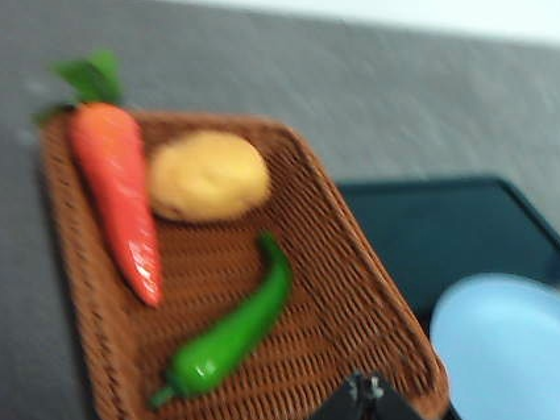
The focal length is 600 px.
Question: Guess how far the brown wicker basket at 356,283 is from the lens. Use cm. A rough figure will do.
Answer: Around 42 centimeters.

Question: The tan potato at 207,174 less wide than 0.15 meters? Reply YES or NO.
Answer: YES

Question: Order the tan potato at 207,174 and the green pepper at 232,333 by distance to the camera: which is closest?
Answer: The green pepper is closer to the camera.

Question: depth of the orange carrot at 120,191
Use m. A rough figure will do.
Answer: Roughly 0.39 meters.

